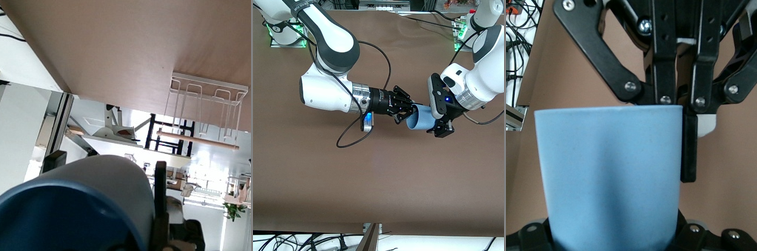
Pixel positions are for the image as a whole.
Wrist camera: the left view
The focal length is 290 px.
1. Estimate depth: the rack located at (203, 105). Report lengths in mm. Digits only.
1062
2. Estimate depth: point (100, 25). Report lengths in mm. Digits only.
708
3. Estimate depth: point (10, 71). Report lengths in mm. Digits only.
1223
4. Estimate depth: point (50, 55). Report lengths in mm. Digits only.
968
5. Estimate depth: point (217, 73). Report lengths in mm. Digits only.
786
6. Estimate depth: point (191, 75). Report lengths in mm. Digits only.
850
